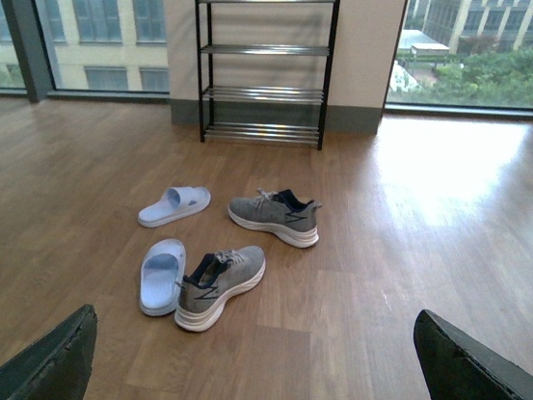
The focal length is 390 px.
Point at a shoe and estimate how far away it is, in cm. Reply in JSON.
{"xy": [226, 274], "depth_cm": 76.9}
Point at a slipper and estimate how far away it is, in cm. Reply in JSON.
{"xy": [180, 201], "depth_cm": 110.5}
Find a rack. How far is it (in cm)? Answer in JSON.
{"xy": [210, 129], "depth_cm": 170.1}
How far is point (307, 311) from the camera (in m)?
0.786
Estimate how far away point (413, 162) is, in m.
1.435
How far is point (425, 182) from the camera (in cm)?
129.1
